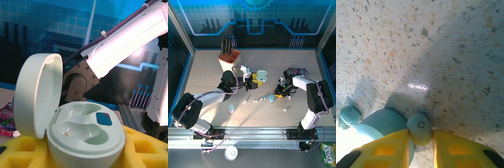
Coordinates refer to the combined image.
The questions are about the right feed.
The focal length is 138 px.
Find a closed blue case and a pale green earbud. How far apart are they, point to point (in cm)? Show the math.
Closed blue case: at (381, 124), depth ≈ 9.6 cm
Pale green earbud: at (420, 128), depth ≈ 8.6 cm
Offset in the image plane ≈ 2.7 cm
Depth offset = 9.6 − 8.6 = 1.0 cm
Distance = √(offset in the image plane² + depth offset²) = √(2.7² + 1.0²) = 2.9 cm
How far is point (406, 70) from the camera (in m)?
0.086
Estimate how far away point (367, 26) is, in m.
0.085
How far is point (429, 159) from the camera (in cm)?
11.8
